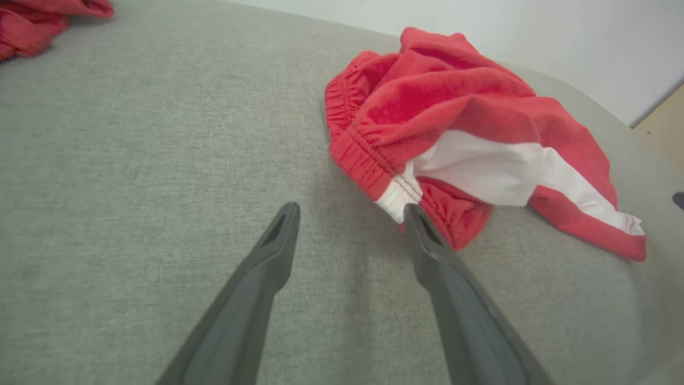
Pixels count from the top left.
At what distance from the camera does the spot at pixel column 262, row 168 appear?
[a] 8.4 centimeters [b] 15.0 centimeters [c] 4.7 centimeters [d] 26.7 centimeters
[b]
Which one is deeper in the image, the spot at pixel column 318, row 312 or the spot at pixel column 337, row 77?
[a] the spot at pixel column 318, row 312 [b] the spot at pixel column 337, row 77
[b]
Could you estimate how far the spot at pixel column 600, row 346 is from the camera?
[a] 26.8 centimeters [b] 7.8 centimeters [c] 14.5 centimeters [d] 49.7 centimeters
[c]
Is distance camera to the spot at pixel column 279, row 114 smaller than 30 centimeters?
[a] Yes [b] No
[a]
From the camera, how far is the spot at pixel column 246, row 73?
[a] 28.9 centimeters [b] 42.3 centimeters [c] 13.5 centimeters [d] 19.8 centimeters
[d]
